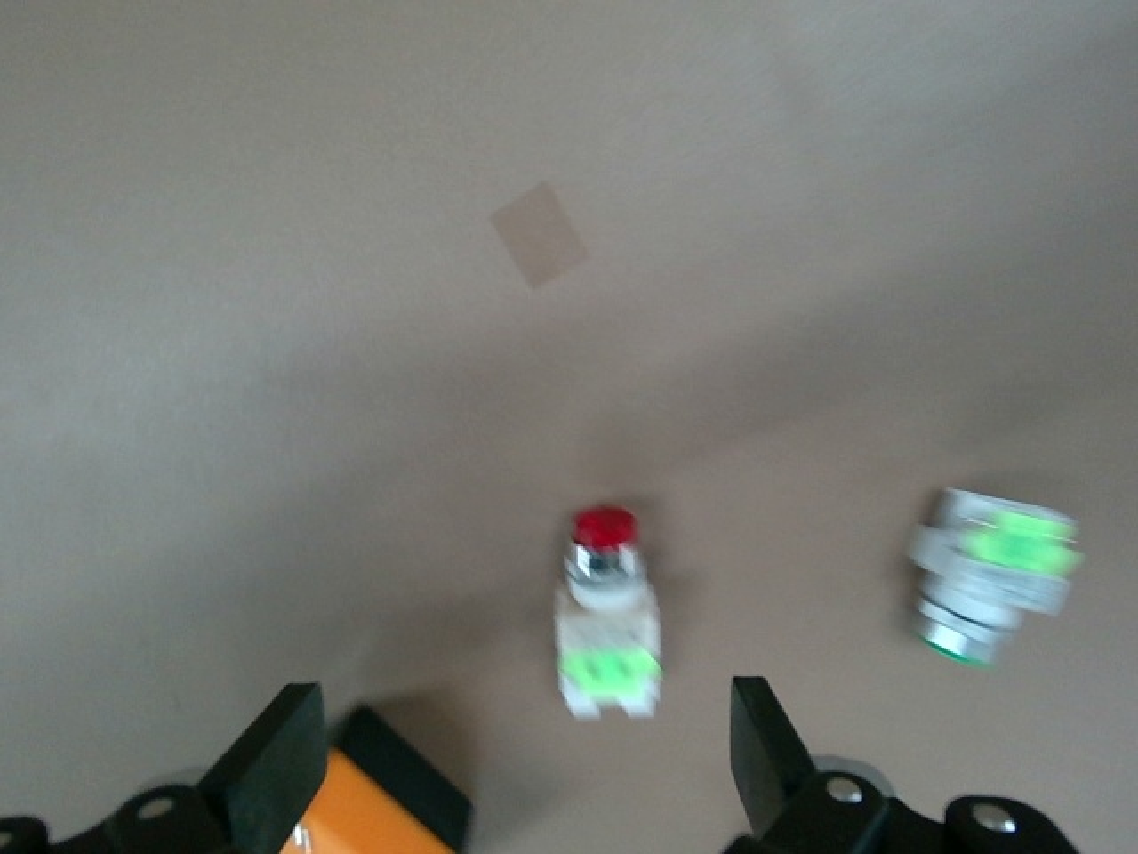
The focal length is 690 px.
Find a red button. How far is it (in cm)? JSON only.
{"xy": [609, 614], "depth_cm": 25.4}
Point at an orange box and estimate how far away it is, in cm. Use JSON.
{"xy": [358, 810], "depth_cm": 25.5}
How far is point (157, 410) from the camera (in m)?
0.258
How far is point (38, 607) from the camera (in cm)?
28.2
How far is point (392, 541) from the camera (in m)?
0.272
